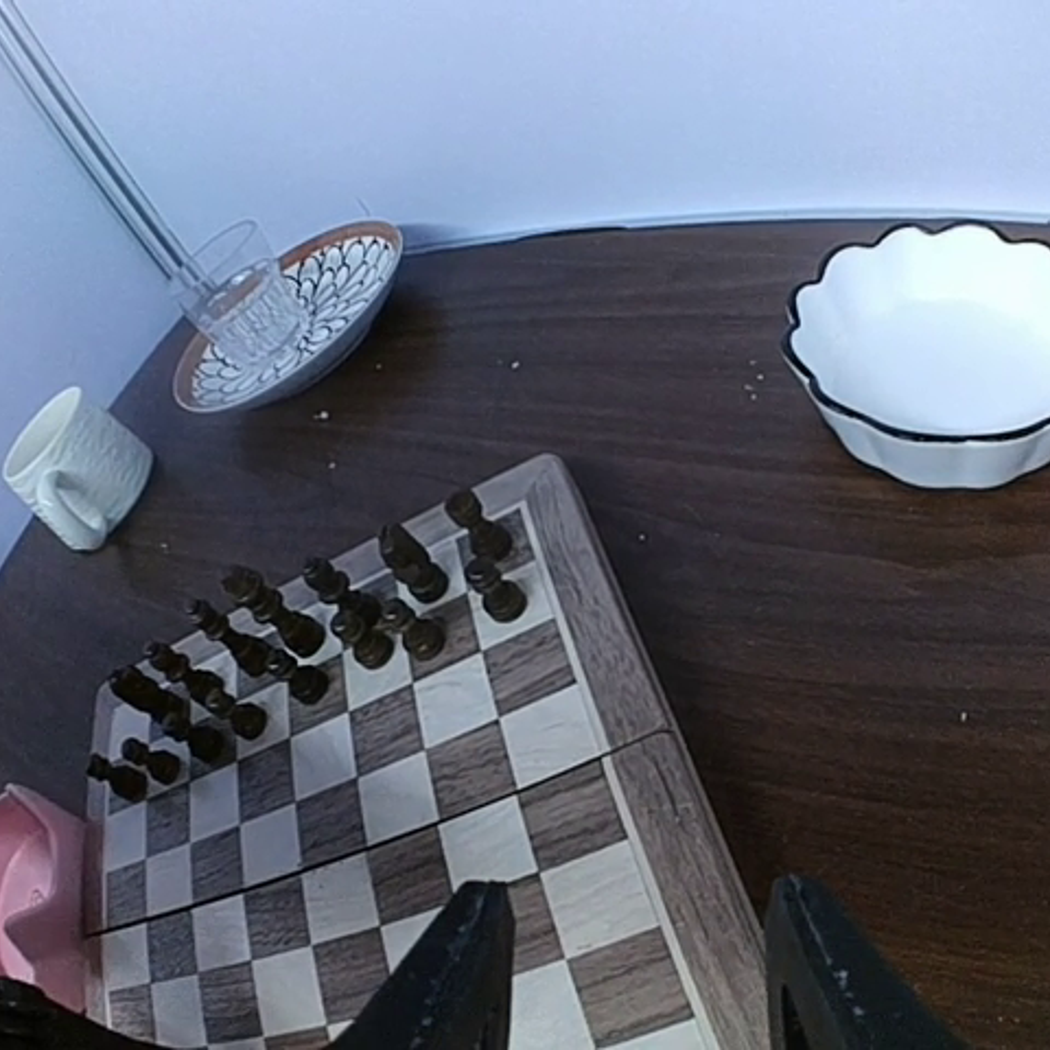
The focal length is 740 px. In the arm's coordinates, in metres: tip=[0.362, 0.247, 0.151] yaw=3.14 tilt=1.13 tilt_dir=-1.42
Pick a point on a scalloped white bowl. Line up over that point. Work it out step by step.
Scalloped white bowl: at (954, 355)
Where the gripper would land: (769, 971)
Error right in the picture ≈ 0.113 m
Error up in the picture ≈ 0.237 m
Picture right, in the arm's axes = (cos(yaw), sin(yaw)) = (cos(3.14), sin(3.14)) = (-1.000, 0.002)
Picture up, in the arm's axes = (-sin(yaw), cos(yaw)) = (-0.002, -1.000)
Move = error right × picture right + error up × picture up = 0.113 × (-1.000, 0.002) + 0.237 × (-0.002, -1.000) = (-0.113, -0.237) m
Target = tip + move = (0.362, 0.247) + (-0.113, -0.237) = (0.249, 0.010) m
Length of the move = √((-0.113)² + (-0.237)²) = 0.263 m
Already lined up (within 0.02 m)? 0.263 ≥ 0.02, so no
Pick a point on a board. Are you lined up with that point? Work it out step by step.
Board: at (274, 880)
Where the gripper would land: (769, 971)
Error right in the picture ≈ -0.179 m
Error up in the picture ≈ 0.030 m
Picture right, in the arm's axes = (cos(yaw), sin(yaw)) = (cos(3.14), sin(3.14)) = (-1.000, 0.002)
Picture up, in the arm's axes = (-sin(yaw), cos(yaw)) = (-0.002, -1.000)
Move = error right × picture right + error up × picture up = -0.179 × (-1.000, 0.002) + 0.030 × (-0.002, -1.000) = (0.179, -0.030) m
Target = tip + move = (0.362, 0.247) + (0.179, -0.030) = (0.541, 0.217) m
Length of the move = √(0.179² + (-0.030)²) = 0.181 m
Lined up (within 0.02 m)? 0.181 ≥ 0.02, so no
